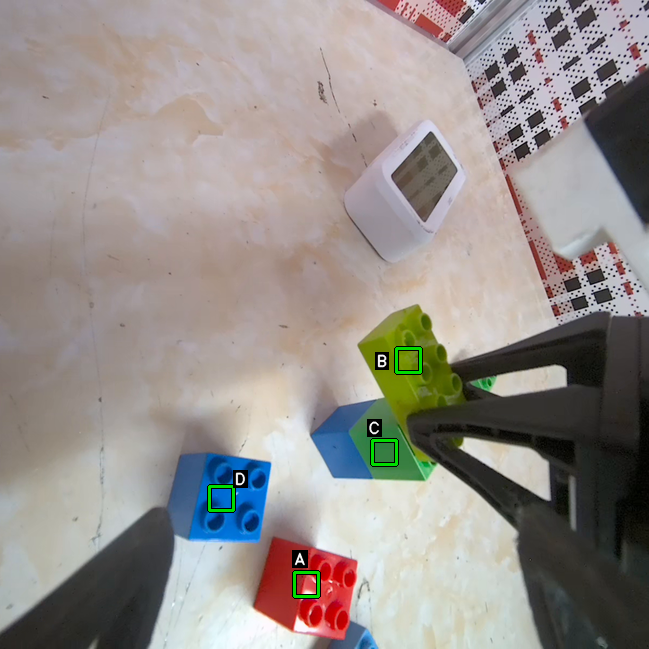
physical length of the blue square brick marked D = 4.5 cm
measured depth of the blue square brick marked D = 15.5 cm
